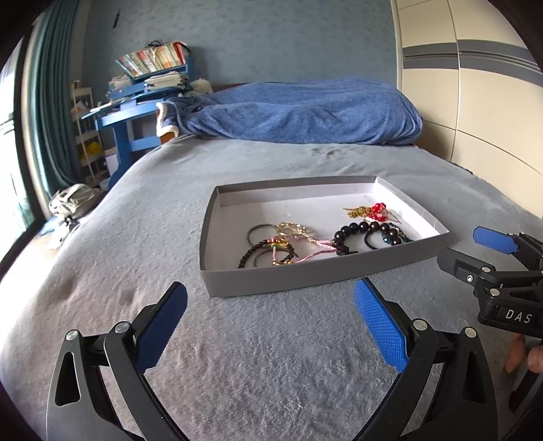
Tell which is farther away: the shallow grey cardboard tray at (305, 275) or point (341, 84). Point (341, 84)
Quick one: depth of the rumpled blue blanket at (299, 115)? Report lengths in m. 0.880 meters
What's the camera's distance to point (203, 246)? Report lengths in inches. 7.7 inches
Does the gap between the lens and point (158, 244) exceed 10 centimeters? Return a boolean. True
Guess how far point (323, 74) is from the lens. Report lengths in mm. 1421 millimeters
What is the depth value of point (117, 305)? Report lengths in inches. 6.2 inches
